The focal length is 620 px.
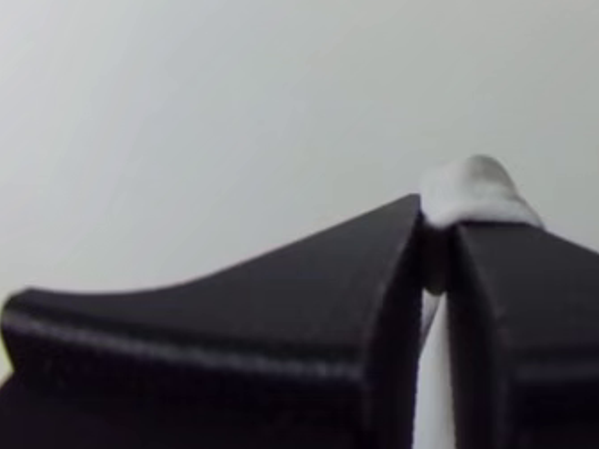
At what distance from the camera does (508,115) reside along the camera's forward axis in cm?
31.3

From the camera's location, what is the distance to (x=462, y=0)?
0.30 metres

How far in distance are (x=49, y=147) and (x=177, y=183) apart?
0.401 ft

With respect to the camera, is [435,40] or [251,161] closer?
[435,40]

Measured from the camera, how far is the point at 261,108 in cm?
36.6

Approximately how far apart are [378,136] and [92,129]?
0.21 metres

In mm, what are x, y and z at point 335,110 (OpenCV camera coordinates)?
(20, -66, 348)

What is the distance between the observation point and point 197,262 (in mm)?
421

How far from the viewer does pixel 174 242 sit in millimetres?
424

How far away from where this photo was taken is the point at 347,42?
0.33m

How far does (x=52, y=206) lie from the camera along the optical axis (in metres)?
0.46

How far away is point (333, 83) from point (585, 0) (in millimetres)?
148

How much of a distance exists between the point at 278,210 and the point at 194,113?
81 mm

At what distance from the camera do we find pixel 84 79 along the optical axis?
414 mm

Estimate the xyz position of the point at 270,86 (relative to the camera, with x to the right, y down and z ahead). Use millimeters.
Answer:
(-18, -81, 359)

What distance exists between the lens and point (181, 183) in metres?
0.41

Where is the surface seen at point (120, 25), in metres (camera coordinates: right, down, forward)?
(-0.125, -0.125, 0.389)

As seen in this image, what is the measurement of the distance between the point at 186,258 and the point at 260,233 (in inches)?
2.51

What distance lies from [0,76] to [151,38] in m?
0.16
